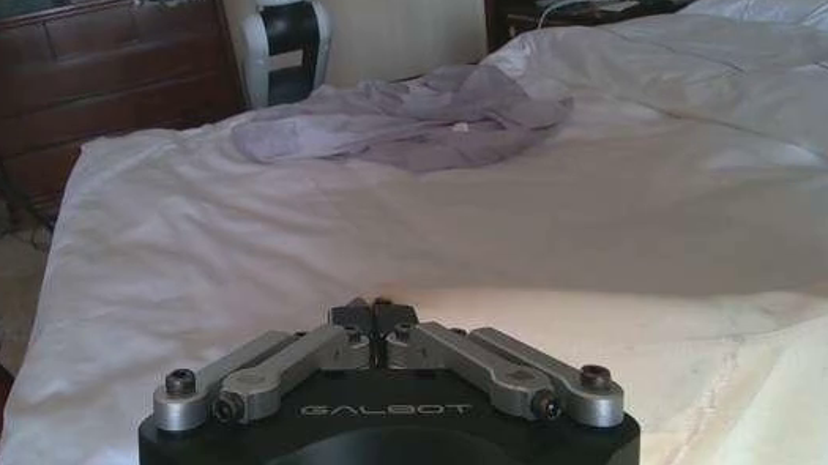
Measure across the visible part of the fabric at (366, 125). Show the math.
Real size ~ 62.5 cm
Endpoints: (234, 139), (570, 105)
Size in pixels = sqrt((570 - 234)**2 + (139 - 105)**2) = 338 px
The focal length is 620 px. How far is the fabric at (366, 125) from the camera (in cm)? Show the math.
Depth = focal length * real size / size in pixels = 620 * 62.5 / 338 = 114.6 cm
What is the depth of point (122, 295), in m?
0.77
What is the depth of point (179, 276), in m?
0.80
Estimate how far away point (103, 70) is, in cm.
274.0
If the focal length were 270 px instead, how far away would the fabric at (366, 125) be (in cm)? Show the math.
Depth = focal length * real size / size in pixels = 270 * 62.5 / 338 = 49.9 cm
